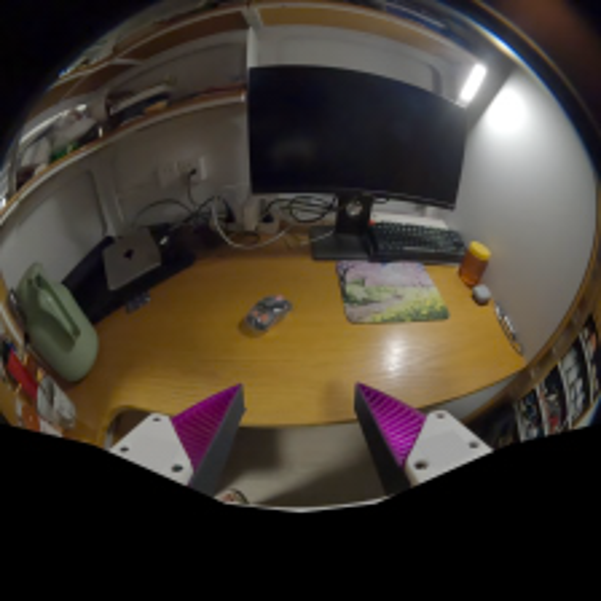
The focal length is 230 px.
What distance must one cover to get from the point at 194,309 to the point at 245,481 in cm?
91.5

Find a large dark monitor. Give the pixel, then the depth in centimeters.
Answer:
(352, 130), 40.7 centimeters

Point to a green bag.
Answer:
[57, 323]

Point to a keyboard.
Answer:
[414,234]

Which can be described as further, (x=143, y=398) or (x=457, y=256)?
(x=457, y=256)

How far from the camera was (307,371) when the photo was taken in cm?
39.4

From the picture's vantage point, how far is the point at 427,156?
0.436 m

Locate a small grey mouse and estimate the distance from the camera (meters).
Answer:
(269,312), 0.461 meters

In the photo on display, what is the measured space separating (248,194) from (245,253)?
7.89 inches

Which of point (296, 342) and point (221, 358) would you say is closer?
point (221, 358)

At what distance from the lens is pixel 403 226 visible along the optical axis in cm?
64.7

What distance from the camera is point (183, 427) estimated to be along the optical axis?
0.092 meters

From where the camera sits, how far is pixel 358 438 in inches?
39.89

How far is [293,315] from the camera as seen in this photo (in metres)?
0.487

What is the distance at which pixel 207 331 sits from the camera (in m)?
0.449

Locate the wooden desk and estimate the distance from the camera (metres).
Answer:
(215, 350), 0.418 metres

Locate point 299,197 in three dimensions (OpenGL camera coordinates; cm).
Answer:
(-0.6, 36.0, -77.1)

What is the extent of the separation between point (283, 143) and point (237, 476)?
4.248ft

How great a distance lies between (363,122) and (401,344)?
19.20 inches

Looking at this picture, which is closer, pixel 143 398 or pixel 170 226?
pixel 143 398

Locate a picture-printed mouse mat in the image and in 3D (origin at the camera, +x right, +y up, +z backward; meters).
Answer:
(393,293), at (0.222, 0.014, -0.537)

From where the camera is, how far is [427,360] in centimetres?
40.5

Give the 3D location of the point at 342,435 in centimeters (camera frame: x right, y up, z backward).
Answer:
(20.8, -68.8, -103.0)
